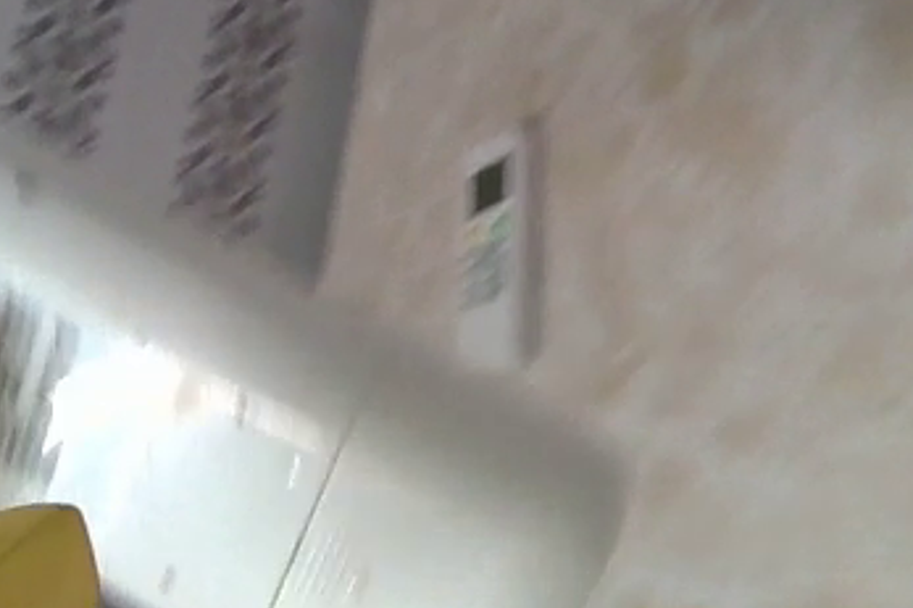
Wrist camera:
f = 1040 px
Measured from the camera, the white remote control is 55 centimeters away.
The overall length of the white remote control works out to 13 centimeters.
